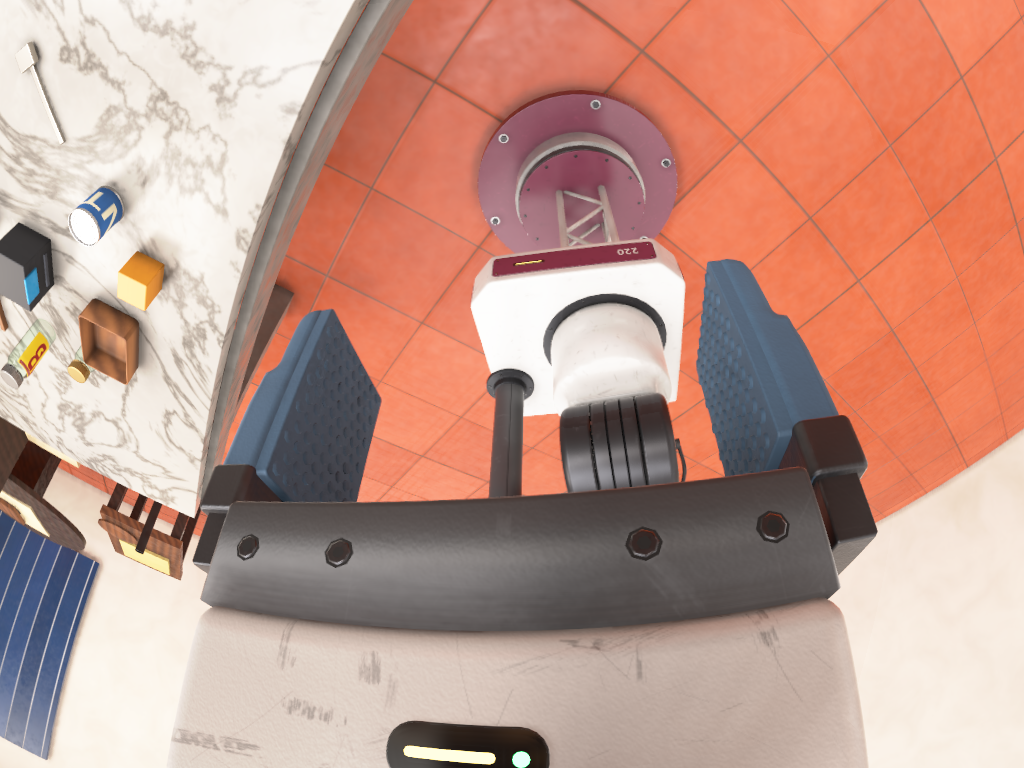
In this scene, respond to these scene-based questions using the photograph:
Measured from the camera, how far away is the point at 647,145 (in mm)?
1176

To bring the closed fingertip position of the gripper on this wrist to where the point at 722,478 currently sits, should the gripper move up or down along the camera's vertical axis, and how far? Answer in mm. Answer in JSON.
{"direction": "down", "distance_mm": 26}

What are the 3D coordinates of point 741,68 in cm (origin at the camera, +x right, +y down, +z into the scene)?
(60.2, -82.7, 101.9)

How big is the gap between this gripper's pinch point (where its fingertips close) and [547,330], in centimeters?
69.4

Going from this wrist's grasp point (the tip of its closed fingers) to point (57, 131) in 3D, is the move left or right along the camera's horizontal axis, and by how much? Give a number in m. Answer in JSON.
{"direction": "left", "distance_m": 0.565}

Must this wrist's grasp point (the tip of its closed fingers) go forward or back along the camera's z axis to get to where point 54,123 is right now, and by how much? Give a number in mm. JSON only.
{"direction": "forward", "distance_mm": 230}

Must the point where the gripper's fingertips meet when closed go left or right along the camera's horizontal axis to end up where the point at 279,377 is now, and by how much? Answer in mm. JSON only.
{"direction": "left", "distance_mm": 58}

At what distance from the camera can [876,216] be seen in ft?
4.20

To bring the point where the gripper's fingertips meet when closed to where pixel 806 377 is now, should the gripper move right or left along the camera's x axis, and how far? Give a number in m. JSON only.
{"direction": "right", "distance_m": 0.051}

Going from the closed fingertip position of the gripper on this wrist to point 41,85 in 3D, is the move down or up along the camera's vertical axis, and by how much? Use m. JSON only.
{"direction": "up", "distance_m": 0.347}

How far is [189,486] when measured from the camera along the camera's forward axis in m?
1.00

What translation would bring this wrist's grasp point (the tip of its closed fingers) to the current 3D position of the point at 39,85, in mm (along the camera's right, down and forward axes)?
(-571, -347, 188)

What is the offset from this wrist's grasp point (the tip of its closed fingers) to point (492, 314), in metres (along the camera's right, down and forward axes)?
(-0.035, -0.100, 0.668)

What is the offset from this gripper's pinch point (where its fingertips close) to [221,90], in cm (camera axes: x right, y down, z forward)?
(-29.8, -28.6, 25.0)

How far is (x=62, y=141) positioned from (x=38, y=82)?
89 mm

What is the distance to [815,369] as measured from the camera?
0.267ft

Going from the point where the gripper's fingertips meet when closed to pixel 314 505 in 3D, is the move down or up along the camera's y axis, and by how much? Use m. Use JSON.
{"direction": "down", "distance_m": 0.032}

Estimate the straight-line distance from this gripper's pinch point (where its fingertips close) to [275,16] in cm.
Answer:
44.3
